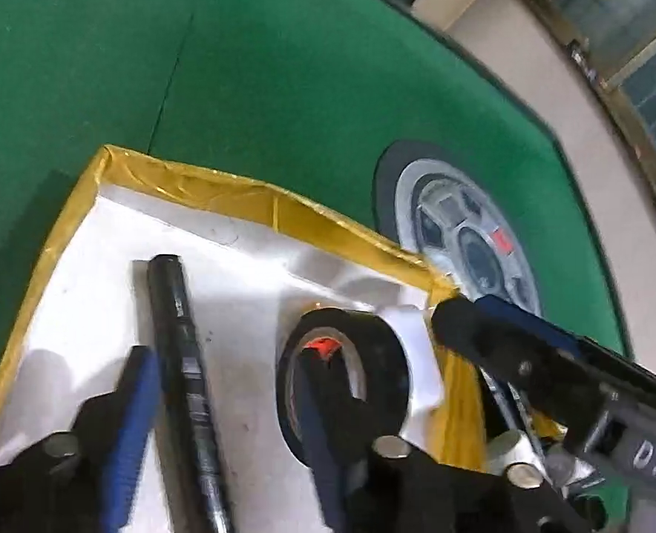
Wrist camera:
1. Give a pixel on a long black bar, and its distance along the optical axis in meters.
(x=188, y=396), 0.14 m
